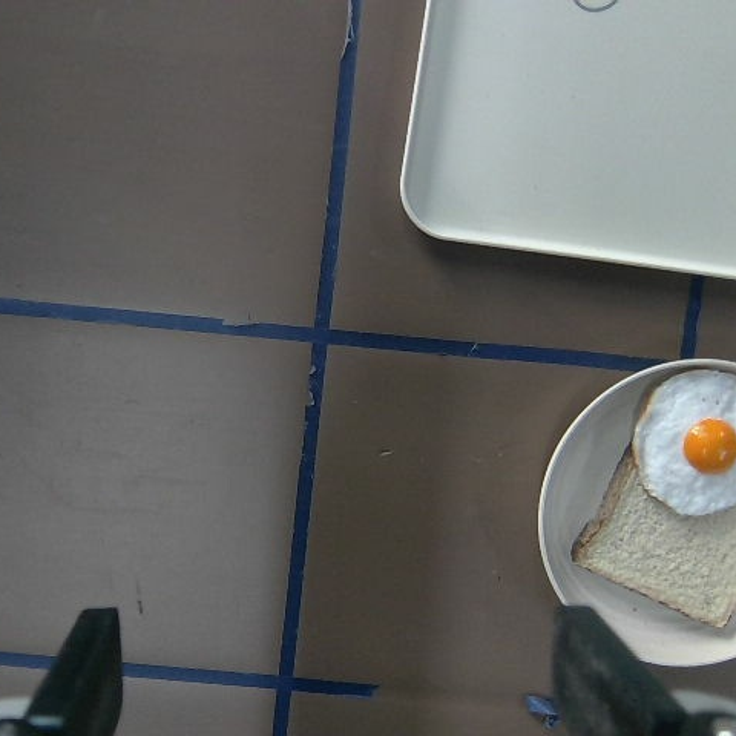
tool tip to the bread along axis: 291 mm.
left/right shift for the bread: 253 mm to the right.
